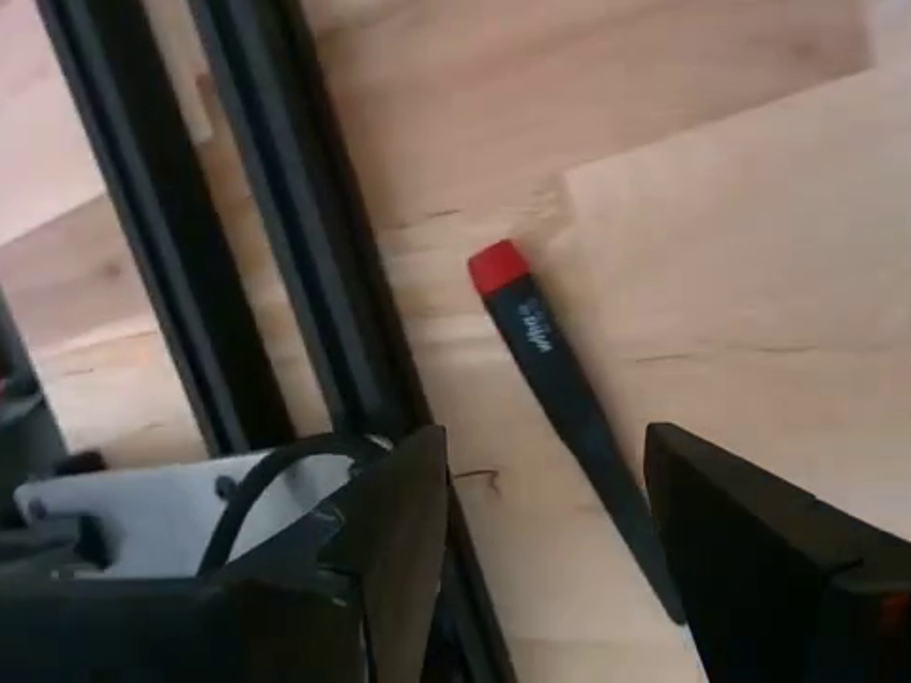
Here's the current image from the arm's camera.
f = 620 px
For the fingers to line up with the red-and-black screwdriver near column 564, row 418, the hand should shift 0.9 cm to the right.
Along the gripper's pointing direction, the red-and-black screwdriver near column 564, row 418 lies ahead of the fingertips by 4.3 cm.
